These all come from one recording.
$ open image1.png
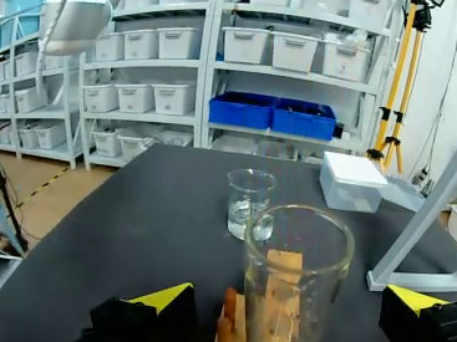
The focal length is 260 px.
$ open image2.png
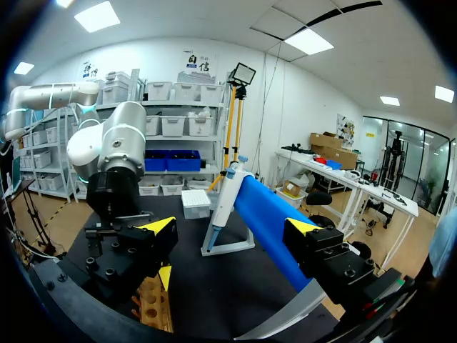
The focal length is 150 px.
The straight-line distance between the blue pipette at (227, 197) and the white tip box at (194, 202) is 32cm.
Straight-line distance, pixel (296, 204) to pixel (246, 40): 273cm.
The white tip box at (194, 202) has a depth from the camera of 55cm.
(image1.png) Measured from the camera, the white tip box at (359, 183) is 41cm away.
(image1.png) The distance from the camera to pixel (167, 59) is 174cm.
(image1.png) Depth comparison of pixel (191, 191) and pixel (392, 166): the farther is pixel (392, 166).
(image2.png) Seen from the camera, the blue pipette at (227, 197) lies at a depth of 27cm.
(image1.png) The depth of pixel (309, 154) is 215cm.
